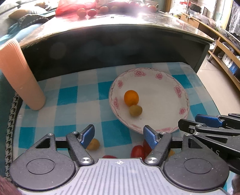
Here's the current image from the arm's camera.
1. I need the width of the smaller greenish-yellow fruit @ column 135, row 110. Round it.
approx. 1 in
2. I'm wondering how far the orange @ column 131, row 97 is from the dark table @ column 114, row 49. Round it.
approx. 6 in
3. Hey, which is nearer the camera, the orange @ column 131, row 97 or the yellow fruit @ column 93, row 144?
the yellow fruit
